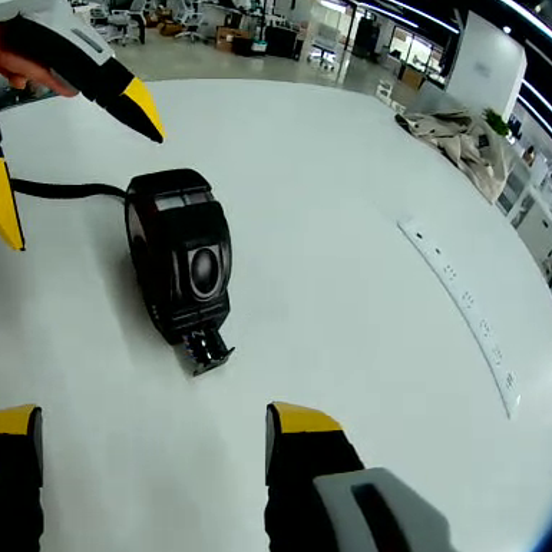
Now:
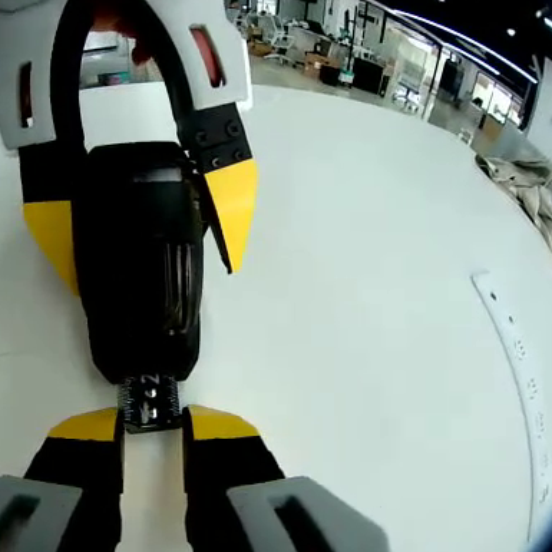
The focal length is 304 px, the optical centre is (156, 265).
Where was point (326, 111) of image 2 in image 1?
[255, 97]
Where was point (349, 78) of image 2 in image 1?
[261, 46]
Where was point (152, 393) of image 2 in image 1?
[202, 343]
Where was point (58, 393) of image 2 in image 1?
[129, 362]
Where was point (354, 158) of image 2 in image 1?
[287, 139]
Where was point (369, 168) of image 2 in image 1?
[300, 146]
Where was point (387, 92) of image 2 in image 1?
[302, 55]
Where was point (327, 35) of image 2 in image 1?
[238, 7]
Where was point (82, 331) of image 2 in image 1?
[129, 313]
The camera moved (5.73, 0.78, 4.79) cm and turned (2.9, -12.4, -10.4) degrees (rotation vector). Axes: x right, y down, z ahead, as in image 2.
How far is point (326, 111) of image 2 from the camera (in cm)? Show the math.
Match in image 1: (255, 97)
Lens distortion: too large to triangulate
Estimated depth ≈ 38.2 cm
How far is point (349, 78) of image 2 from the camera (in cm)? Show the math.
Match in image 1: (261, 46)
Lens distortion: too large to triangulate
Estimated depth ≈ 309.5 cm
